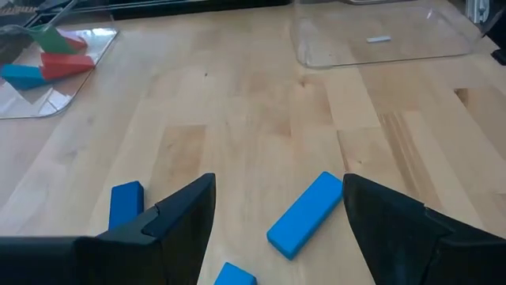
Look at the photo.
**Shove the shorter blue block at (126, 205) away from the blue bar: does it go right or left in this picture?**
left

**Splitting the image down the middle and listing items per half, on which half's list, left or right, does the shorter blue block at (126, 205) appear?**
left

